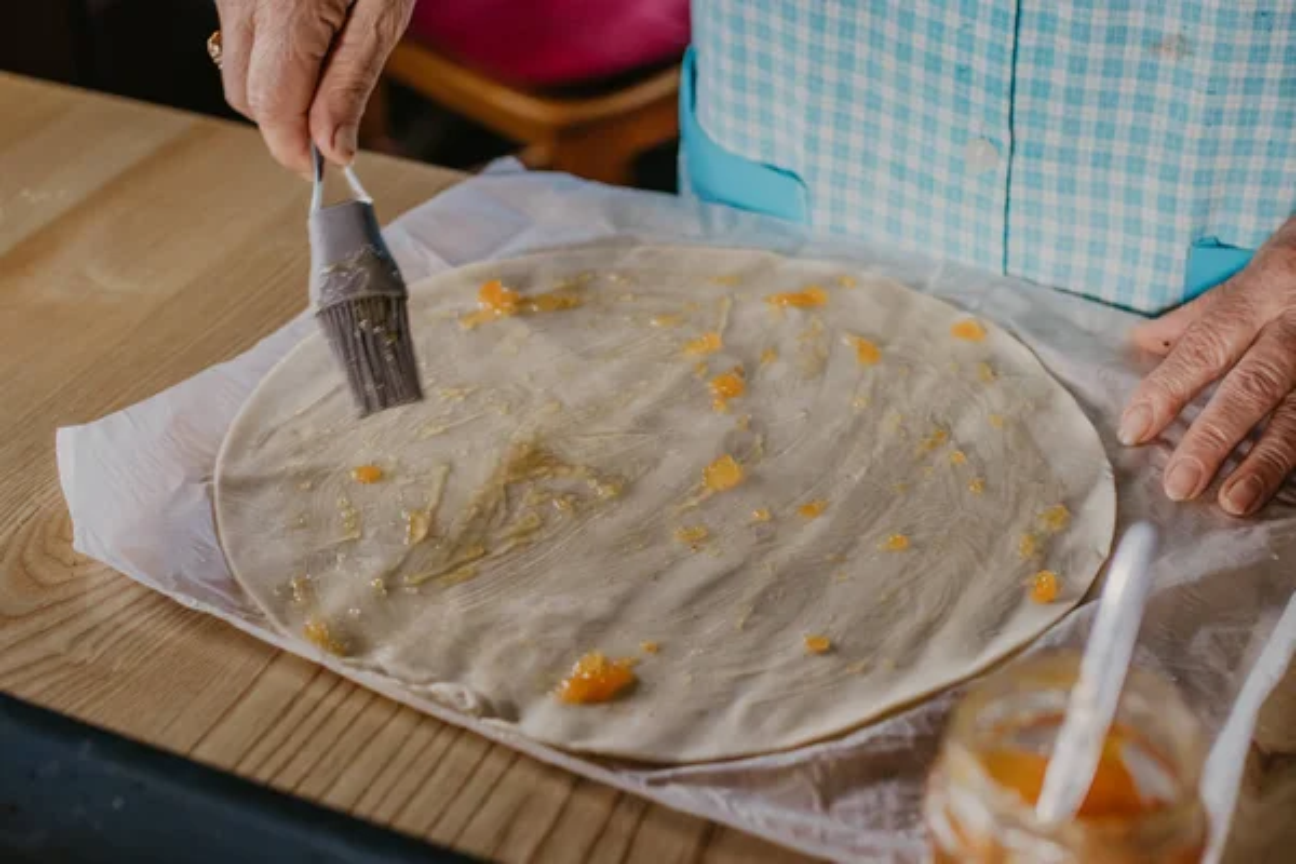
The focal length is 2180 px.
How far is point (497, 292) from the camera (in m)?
1.005
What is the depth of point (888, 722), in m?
0.787
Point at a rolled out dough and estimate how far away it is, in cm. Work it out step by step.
Pixel: (631, 506)
Edge pixels: (217, 506), (1111, 493)
Apparent size = √((1111 - 217)² + (506 - 493)²) = 894 px
True size ≈ 36.2 cm
Distance from the camera = focal length · true size / apparent size = 2180 · 36.2 / 894 = 88.3 cm
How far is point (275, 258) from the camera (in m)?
1.043
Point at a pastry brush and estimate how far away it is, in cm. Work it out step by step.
Pixel: (361, 299)
Edge pixels: (314, 147), (389, 407)
Apparent size = √((389 - 314)² + (407 - 147)²) = 271 px
True size ≈ 11.0 cm
Distance from the camera = focal length · true size / apparent size = 2180 · 11.0 / 271 = 88.5 cm
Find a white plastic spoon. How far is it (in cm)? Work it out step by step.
Pixel: (1098, 679)
Edge pixels: (1053, 824), (1145, 523)
Apparent size = √((1145 - 1053)² + (824 - 523)²) = 315 px
True size ≈ 9.4 cm
Distance from the camera = focal length · true size / apparent size = 2180 · 9.4 / 315 = 65.1 cm
